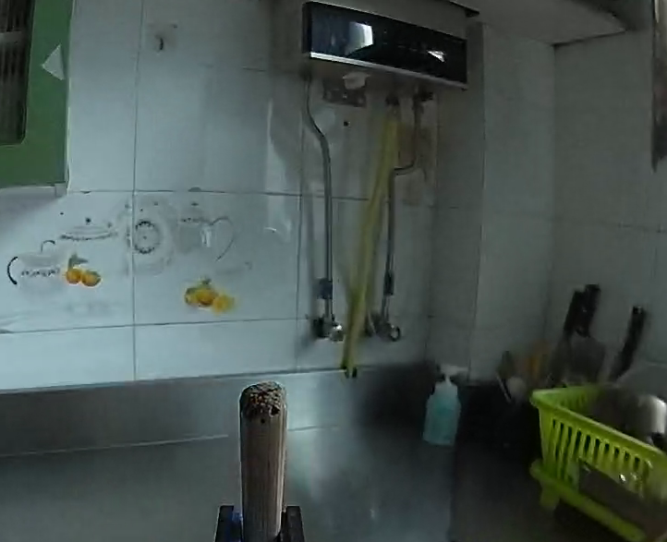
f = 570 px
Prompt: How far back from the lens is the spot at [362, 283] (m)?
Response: 1.185 metres

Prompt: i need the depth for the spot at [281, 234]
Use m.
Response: 1.128 metres

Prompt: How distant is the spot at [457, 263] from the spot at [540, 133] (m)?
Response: 0.360 metres

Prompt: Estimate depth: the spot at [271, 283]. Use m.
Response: 1.127 metres

